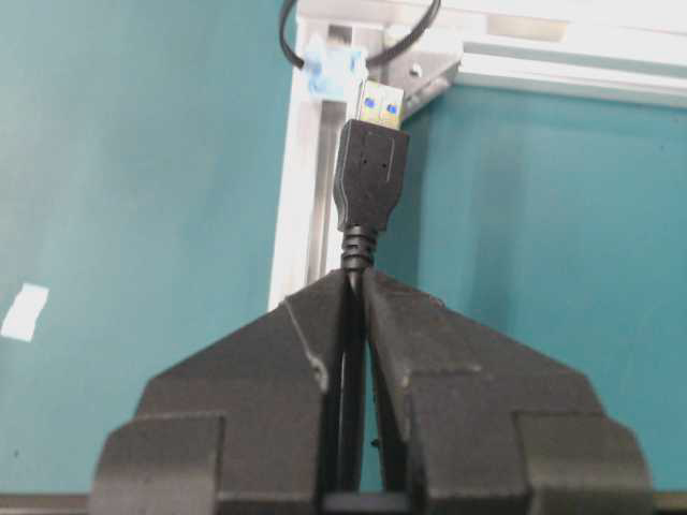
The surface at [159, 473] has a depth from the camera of 8 centimetres.
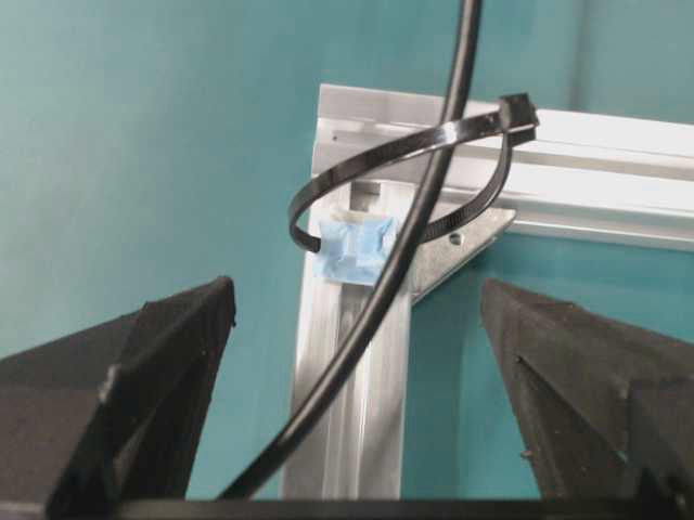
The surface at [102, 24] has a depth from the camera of 23 centimetres.
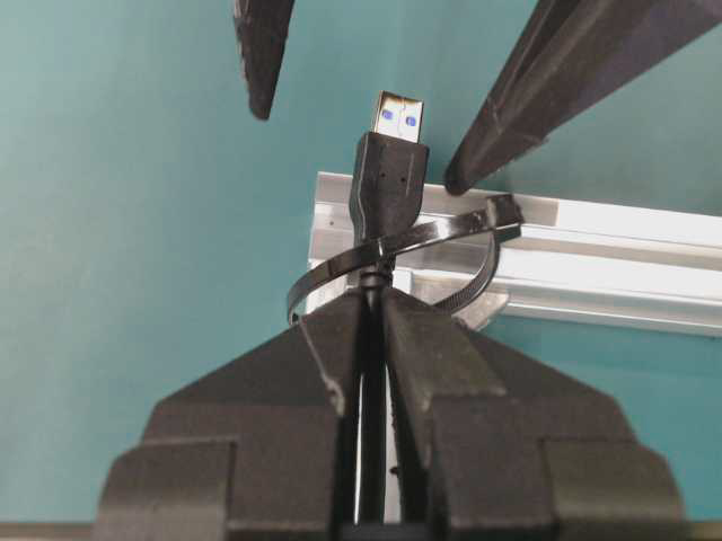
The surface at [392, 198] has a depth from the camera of 15 centimetres.
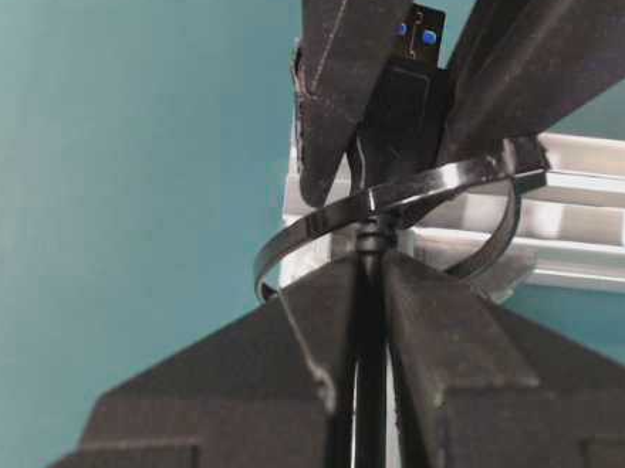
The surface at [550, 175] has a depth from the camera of 20 centimetres.
